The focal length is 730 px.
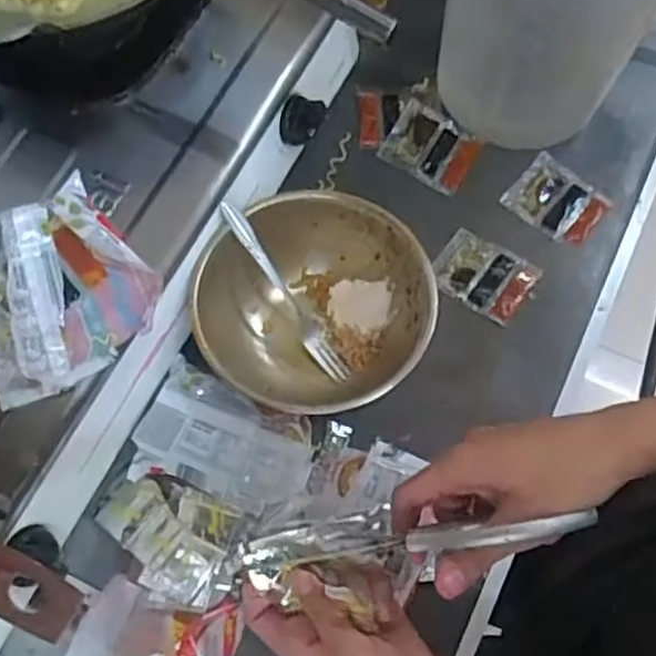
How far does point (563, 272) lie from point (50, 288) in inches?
17.24

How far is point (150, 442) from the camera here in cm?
56.6

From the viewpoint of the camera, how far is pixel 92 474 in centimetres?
55.6

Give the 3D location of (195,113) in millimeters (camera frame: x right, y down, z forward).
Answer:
(-107, -172, 598)

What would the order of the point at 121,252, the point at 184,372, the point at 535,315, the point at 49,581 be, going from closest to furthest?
the point at 49,581
the point at 121,252
the point at 184,372
the point at 535,315

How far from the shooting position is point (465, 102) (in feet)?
2.299

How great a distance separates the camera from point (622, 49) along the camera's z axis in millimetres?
620

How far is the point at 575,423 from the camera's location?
0.423 meters

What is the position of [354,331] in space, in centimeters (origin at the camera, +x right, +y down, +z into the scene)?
(2.3, 0.4, 64.5)

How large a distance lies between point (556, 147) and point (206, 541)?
487 millimetres

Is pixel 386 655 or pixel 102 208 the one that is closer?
pixel 386 655

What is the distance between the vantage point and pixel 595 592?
1.601 feet

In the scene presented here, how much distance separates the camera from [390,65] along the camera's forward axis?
753mm

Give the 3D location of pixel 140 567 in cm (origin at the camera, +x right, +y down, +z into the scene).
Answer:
(-14.5, 18.6, 55.9)

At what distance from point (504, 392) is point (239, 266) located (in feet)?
0.832

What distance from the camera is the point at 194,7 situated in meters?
0.629

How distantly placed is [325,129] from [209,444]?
350 mm

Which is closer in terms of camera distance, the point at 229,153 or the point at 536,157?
the point at 229,153

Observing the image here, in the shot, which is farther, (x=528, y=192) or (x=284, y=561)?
(x=528, y=192)

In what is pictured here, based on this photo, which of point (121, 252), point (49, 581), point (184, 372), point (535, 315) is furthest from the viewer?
point (535, 315)

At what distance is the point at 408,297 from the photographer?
24.42 inches

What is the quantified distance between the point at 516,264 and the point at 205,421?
31.4 cm

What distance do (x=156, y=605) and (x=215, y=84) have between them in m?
0.410
